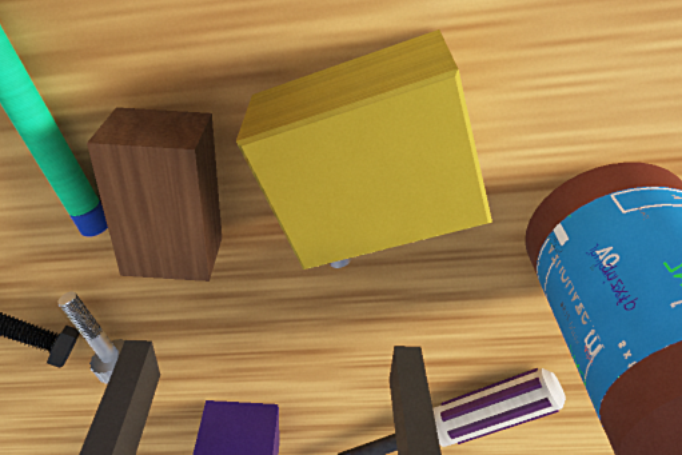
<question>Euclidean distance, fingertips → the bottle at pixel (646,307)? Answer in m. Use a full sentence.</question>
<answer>Right now, the bottle at pixel (646,307) is 0.10 m from the gripper tips.</answer>
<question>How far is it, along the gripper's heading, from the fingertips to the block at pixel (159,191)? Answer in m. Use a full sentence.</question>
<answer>The approach depth from the fingertips to the block at pixel (159,191) is about 0.05 m.</answer>
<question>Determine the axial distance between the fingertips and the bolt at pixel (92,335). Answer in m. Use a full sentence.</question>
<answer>Along the tool axis, the bolt at pixel (92,335) sits beyond the tool tip by 0.07 m.</answer>
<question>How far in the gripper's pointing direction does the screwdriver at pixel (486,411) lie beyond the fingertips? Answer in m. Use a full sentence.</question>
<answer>To be level with the screwdriver at pixel (486,411), the gripper must still advance 0.06 m.</answer>
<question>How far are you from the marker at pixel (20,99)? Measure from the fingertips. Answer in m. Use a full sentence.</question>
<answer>The Euclidean distance from the gripper fingertips to the marker at pixel (20,99) is 0.11 m.</answer>
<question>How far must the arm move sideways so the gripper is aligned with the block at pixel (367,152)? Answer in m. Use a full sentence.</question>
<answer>The left/right gap between the gripper fingers and the block at pixel (367,152) measures 0.02 m right.</answer>
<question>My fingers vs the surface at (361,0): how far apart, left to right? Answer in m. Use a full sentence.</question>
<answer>For the fingers to line up with the surface at (361,0), the hand should shift 0.02 m right.</answer>
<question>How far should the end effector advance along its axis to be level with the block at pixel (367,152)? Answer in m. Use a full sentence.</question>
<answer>Counting only the direction the gripper points, the block at pixel (367,152) is ahead of the jaw tips by 0.04 m.</answer>
